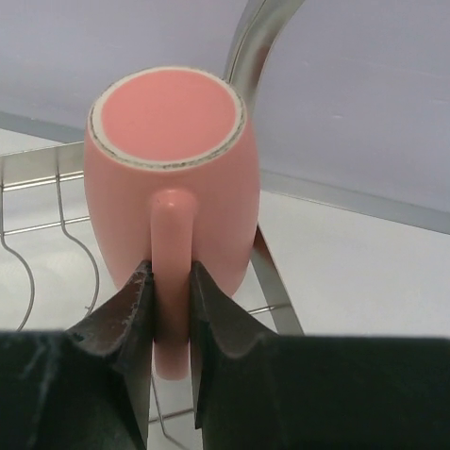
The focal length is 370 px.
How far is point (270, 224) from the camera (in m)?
0.290
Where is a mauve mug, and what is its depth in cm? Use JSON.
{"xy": [173, 188], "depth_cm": 11.3}
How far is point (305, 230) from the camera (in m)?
0.287
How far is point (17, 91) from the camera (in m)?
0.343
